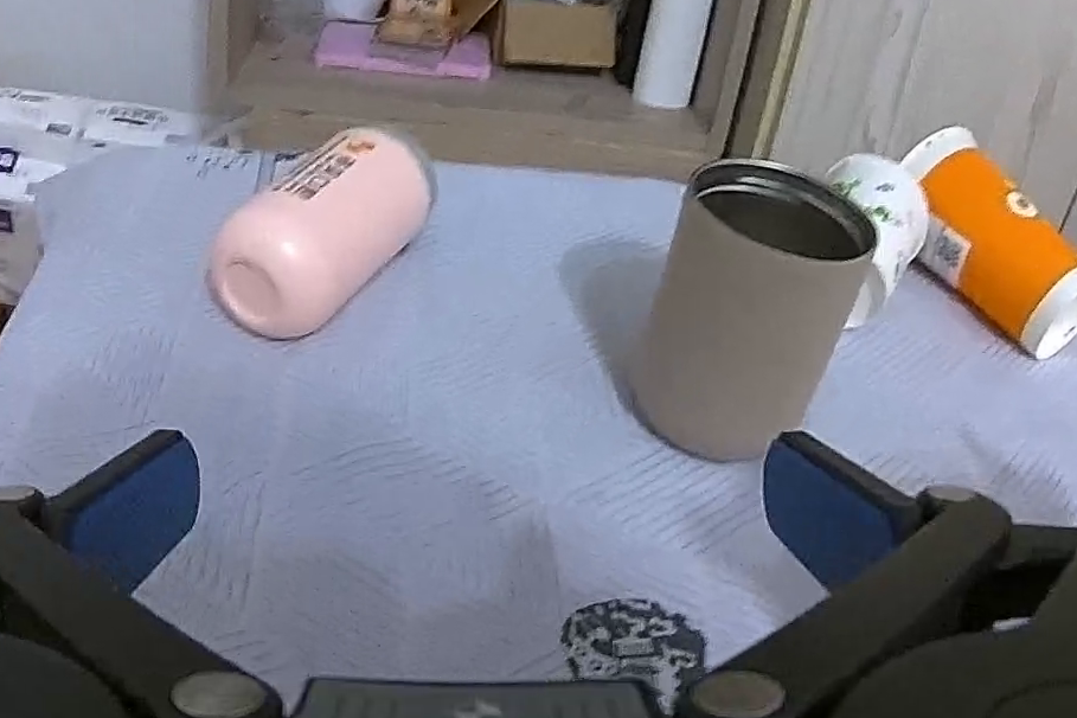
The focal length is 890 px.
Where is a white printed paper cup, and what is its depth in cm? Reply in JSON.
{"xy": [872, 178], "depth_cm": 45.0}
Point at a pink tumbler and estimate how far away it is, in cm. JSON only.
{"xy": [306, 242], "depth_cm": 35.7}
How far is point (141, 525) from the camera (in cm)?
11.7
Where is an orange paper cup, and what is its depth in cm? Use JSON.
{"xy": [991, 247], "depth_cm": 44.6}
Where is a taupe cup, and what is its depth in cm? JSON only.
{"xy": [767, 263], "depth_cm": 29.1}
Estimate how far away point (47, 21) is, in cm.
112.3
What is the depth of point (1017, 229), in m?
0.44
